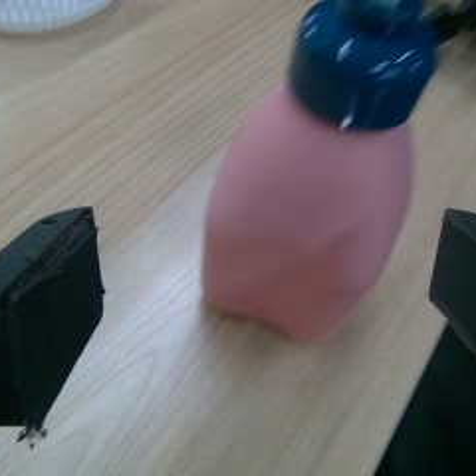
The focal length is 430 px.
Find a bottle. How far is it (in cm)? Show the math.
Pixel: (308, 201)
Opposite edges: (245, 125), (409, 191)
Apparent size = √((409 − 245)² + (191 − 125)²) = 177 px
True size ≈ 5.3 cm
Depth = focal length × true size / apparent size = 430 × 5.3 / 177 = 12.9 cm
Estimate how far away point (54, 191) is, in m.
0.231
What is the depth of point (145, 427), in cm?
17.2
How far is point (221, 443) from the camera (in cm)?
17.2
